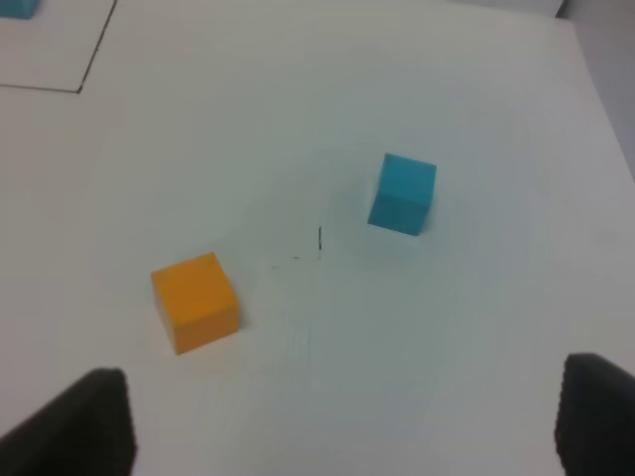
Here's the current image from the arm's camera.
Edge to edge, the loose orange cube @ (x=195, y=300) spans 4.3 centimetres.
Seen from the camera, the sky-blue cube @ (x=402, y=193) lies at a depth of 43.4 centimetres.
